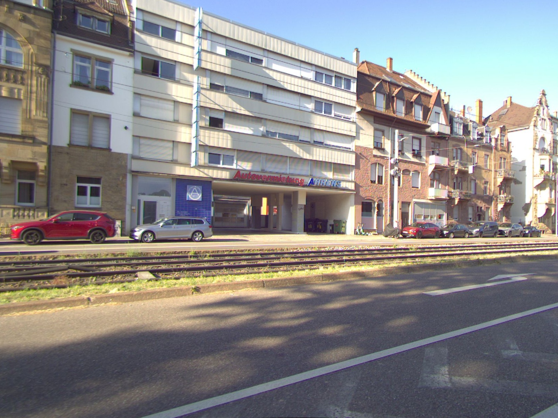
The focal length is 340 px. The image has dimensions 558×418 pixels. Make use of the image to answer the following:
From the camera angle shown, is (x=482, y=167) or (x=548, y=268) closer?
(x=548, y=268)

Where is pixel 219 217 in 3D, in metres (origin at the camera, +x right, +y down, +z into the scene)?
(-7.76, 1.11, 45.72)

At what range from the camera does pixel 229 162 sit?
27.5m

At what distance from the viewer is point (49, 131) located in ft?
70.3

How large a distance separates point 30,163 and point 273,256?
54.7 ft

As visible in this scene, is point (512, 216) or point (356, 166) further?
point (512, 216)

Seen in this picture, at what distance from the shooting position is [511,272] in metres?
8.64

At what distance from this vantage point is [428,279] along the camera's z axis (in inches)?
293

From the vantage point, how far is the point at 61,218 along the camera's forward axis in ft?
58.8

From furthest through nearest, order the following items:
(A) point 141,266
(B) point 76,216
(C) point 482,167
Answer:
(C) point 482,167 → (B) point 76,216 → (A) point 141,266

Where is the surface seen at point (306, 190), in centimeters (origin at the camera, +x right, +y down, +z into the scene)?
(284, -178, 3464)

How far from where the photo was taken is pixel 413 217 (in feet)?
123

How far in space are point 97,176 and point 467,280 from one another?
27.9m

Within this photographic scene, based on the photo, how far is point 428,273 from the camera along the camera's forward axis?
826 cm

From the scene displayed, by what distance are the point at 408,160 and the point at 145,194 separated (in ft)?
89.1

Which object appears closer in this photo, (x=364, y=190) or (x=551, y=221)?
(x=364, y=190)

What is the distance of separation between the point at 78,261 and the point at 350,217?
25634 millimetres

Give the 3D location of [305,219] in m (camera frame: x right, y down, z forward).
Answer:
(2.99, 1.10, 37.95)

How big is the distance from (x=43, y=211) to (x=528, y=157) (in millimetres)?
60071

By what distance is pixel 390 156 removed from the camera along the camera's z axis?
30.9 metres

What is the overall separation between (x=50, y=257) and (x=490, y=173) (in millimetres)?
49900

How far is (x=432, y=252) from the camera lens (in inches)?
600

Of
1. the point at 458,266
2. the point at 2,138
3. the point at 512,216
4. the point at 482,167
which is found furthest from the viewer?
the point at 512,216
